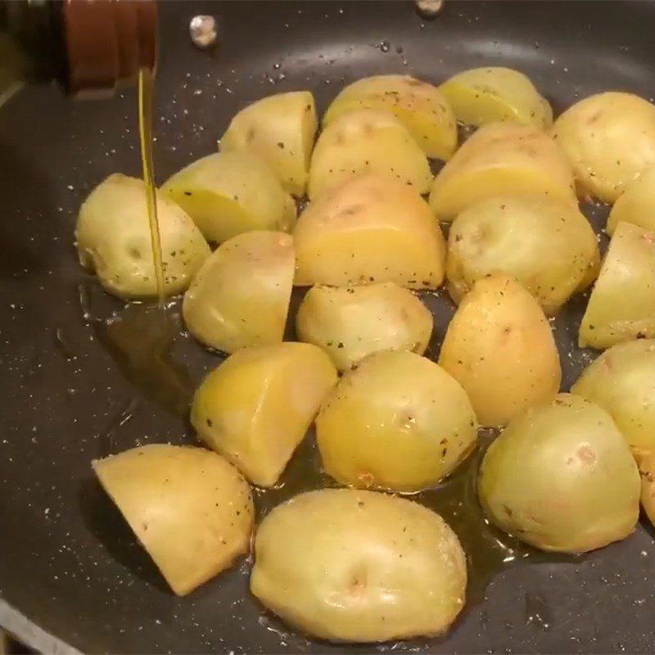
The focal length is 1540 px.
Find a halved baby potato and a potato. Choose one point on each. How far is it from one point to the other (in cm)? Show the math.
Halved baby potato: at (181, 509), depth ≈ 41.0 cm
Potato: at (359, 566), depth ≈ 39.9 cm
Gap across the image ≈ 4.9 cm
Depth gap = 41.0 − 39.9 = 1.1 cm
Total distance = √(gap across the image² + depth gap²) = √(4.9² + 1.1²) = 5.0 cm
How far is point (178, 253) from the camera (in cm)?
47.5
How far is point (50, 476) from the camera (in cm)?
44.4
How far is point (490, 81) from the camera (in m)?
0.532
